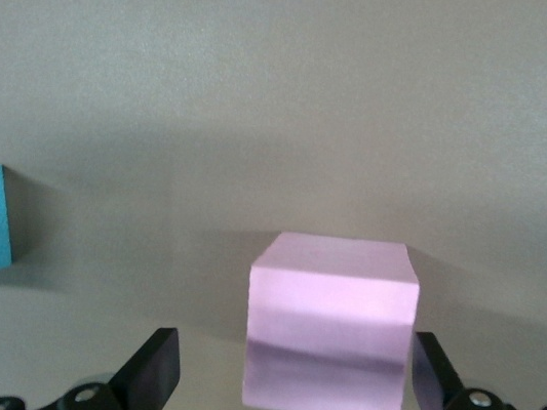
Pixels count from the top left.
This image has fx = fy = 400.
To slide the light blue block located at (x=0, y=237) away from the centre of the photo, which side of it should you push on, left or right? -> Right.
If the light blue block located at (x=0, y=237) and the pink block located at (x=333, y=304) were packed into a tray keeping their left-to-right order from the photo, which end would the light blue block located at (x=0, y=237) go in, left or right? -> Left.
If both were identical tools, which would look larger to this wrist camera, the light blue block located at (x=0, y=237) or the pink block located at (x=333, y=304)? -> The pink block.
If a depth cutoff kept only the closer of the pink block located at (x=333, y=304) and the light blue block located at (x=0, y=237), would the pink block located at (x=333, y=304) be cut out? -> No.
